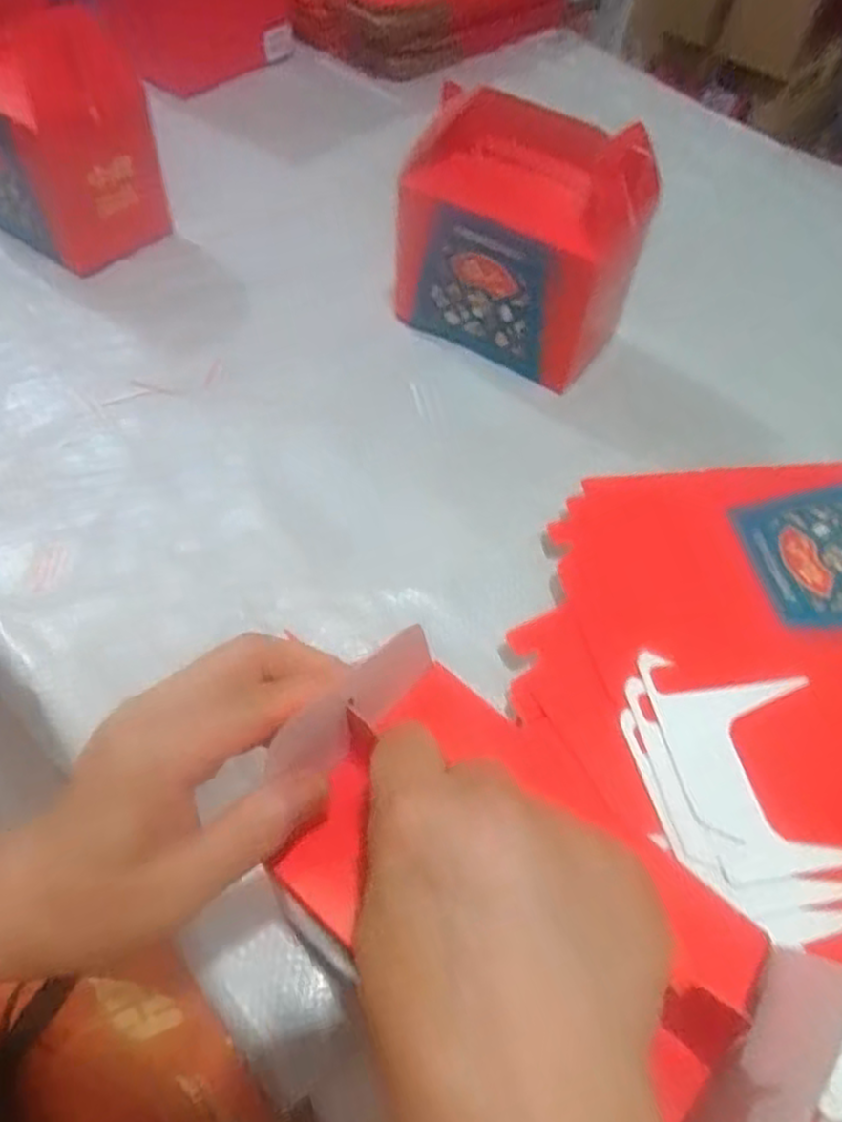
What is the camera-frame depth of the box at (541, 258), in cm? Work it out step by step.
Edges: (639, 122), (551, 391)
Real size parallel to the image plane ≈ 21.7 cm
Size in pixels = sqrt((639 - 551)^2 + (391 - 122)^2) = 283 px
Focal length ≈ 740 px
Distance = focal length * real size / size in pixels = 740 * 21.7 / 283 = 56.7 cm
